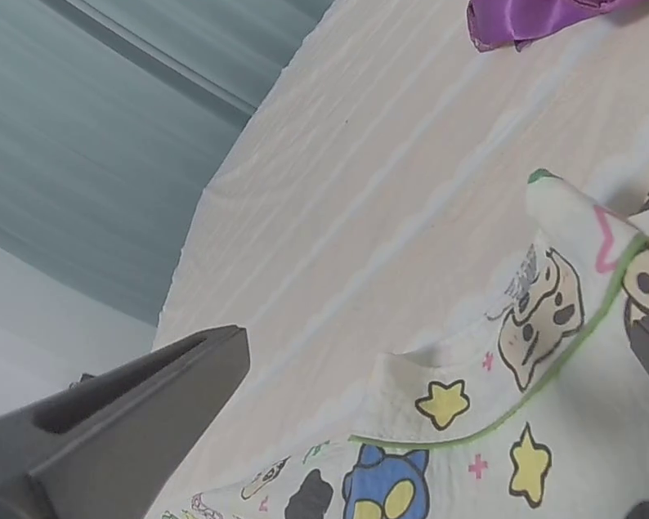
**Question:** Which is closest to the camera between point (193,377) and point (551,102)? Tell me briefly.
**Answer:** For point (193,377) versus point (551,102), closer to the camera is point (193,377).

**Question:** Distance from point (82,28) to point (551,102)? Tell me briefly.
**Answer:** Point (551,102) and point (82,28) are 177.3 cm apart.

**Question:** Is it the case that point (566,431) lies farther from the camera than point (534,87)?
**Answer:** No

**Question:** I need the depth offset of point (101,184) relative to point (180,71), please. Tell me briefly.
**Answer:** The front-to-back separation from point (180,71) back to point (101,184) is 38.1 cm.

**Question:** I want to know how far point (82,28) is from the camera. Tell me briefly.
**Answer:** Along the camera's viewing axis, point (82,28) is 138.7 cm out.

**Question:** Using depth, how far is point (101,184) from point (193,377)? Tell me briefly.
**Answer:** The 3D distance between point (101,184) and point (193,377) comes to 208.0 cm.

